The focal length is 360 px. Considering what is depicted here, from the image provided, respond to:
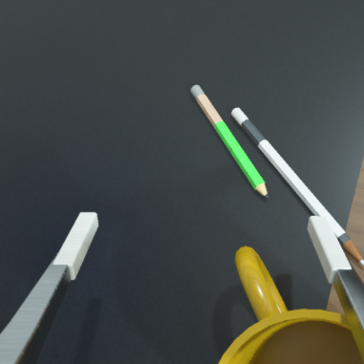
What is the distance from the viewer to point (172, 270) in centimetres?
24.1

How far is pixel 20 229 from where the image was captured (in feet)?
0.975

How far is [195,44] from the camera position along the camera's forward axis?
303 mm

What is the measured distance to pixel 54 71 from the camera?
13.85 inches

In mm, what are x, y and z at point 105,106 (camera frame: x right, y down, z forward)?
(-64, -64, 313)

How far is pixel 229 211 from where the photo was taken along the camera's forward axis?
241 mm

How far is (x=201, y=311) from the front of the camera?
225 mm

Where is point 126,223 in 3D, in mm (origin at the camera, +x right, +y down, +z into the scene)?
(-39, 30, 265)

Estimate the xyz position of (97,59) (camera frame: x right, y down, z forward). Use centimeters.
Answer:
(-7.8, -11.2, 33.8)

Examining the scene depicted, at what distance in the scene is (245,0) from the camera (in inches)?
11.87

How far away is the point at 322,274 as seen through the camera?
20.7cm

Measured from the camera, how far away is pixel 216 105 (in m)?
0.274
